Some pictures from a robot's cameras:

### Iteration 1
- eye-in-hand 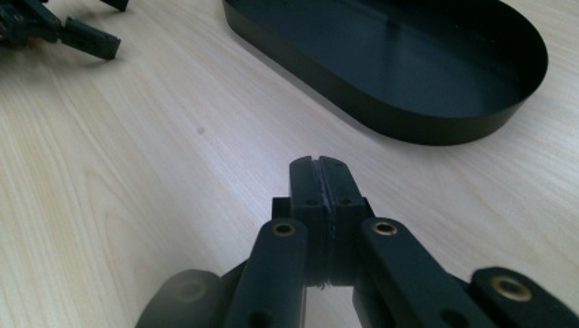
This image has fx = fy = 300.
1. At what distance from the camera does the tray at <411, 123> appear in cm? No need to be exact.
~19 centimeters
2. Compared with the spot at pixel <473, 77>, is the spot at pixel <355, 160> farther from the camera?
no
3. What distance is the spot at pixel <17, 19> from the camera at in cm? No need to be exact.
~21 centimeters

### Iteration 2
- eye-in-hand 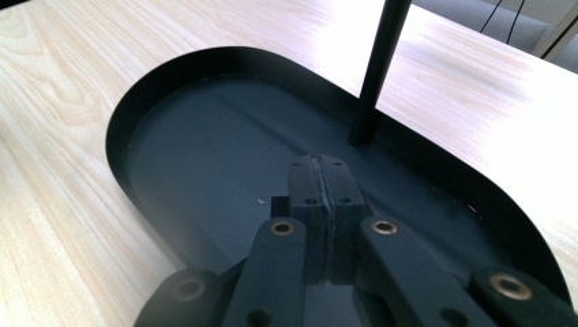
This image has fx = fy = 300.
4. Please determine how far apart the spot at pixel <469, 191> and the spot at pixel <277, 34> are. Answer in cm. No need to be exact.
~24 centimeters
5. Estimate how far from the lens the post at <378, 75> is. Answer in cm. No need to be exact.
~17 centimeters
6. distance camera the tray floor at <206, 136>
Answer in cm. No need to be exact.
~23 centimeters
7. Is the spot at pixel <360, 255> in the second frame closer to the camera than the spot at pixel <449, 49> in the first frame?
yes

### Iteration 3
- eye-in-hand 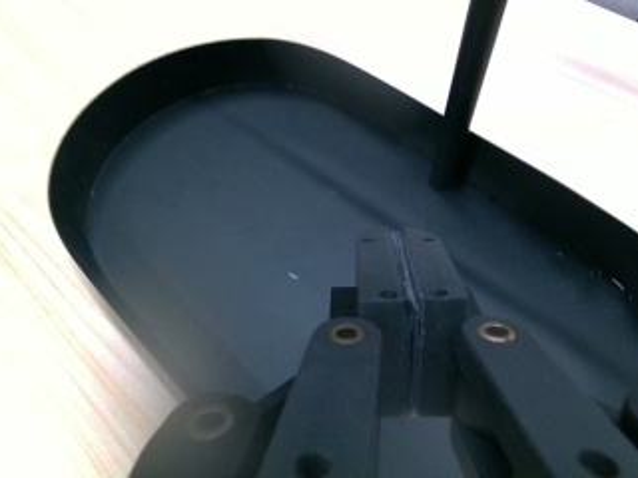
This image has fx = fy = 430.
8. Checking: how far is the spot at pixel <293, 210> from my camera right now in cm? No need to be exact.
~21 centimeters
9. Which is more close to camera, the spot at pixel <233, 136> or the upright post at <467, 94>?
the upright post at <467, 94>

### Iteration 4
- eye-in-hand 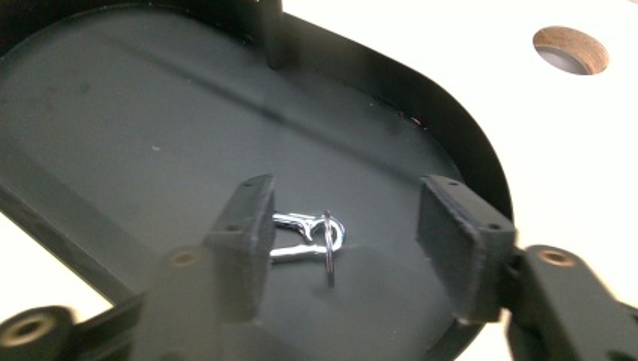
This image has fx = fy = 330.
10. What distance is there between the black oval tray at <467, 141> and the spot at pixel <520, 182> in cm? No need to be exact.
~4 centimeters
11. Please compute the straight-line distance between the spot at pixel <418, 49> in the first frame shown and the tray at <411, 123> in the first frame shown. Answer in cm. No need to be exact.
~10 centimeters

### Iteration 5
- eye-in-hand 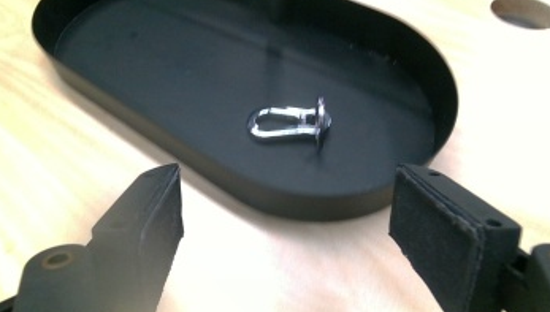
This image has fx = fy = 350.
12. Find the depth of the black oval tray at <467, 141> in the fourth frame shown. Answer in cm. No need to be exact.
~15 centimeters

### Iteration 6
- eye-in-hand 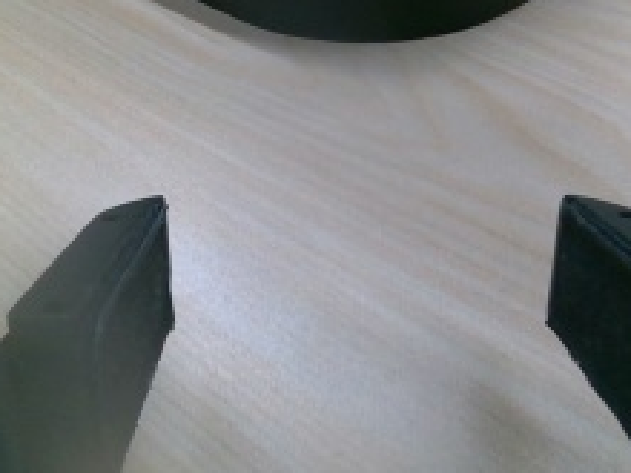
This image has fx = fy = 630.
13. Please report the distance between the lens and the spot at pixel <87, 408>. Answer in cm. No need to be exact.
~7 centimeters
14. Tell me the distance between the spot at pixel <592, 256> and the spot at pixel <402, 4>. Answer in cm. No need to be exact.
~10 centimeters
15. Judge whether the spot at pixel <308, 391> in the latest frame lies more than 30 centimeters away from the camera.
no
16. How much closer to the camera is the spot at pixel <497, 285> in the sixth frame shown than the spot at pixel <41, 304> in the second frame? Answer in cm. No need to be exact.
3 centimeters
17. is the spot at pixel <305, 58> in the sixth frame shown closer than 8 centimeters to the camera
no
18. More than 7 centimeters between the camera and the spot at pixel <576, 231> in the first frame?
yes
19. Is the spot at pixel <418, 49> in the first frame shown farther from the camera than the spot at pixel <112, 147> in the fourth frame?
yes
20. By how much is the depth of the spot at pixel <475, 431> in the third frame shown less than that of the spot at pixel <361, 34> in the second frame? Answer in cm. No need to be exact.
25 centimeters
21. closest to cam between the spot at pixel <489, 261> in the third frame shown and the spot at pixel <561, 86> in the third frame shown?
the spot at pixel <489, 261> in the third frame shown
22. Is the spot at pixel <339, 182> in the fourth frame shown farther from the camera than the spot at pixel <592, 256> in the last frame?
yes
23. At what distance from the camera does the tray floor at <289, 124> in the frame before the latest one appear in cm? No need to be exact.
~21 centimeters
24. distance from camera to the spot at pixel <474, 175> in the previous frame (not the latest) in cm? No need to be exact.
~20 centimeters
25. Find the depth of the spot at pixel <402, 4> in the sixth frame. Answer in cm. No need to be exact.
~17 centimeters
